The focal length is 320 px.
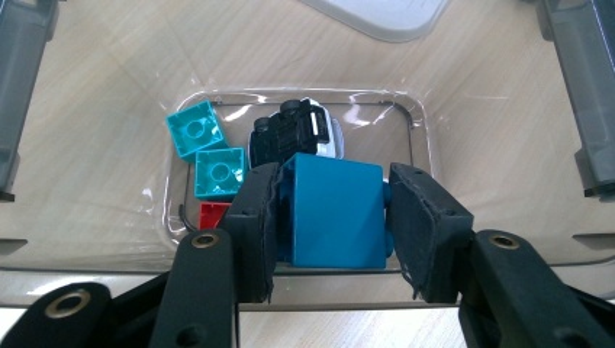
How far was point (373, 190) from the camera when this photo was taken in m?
0.104

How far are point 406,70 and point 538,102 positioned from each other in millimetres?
109

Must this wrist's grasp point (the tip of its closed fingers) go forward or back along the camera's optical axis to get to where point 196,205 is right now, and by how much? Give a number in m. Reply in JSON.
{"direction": "forward", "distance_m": 0.112}

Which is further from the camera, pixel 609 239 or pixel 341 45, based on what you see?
pixel 341 45

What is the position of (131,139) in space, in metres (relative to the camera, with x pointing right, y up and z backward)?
(-0.135, 0.026, -0.240)

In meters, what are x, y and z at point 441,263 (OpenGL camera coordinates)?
(0.032, -0.021, -0.075)

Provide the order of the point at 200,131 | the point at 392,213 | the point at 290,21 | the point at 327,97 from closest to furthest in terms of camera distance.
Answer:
the point at 392,213, the point at 200,131, the point at 327,97, the point at 290,21

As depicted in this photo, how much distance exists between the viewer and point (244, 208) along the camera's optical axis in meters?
0.079

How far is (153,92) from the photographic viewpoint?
0.827 ft

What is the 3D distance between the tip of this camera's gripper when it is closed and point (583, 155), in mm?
101

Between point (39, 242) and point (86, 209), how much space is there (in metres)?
0.036

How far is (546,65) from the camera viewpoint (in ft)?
0.862

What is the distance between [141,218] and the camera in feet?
0.732

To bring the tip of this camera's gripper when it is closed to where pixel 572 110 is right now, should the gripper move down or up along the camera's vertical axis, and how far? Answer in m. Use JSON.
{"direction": "up", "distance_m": 0.033}

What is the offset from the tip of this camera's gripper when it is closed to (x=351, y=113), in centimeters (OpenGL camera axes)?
(2.5, 5.5, -13.5)

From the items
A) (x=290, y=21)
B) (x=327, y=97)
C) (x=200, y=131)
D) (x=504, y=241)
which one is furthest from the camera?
(x=290, y=21)

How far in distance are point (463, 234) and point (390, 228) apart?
31 mm

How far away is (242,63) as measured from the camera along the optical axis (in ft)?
0.855

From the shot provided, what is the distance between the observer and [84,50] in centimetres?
26.3

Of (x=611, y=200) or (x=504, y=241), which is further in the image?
(x=611, y=200)

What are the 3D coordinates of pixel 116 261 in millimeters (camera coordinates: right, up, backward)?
(-131, -60, -215)

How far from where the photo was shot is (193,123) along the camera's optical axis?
0.217 m

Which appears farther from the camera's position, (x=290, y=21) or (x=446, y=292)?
(x=290, y=21)

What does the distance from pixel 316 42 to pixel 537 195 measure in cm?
20.9

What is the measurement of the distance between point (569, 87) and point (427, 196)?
0.099m

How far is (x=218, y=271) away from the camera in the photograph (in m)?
0.062

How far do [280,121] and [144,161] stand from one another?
114 mm
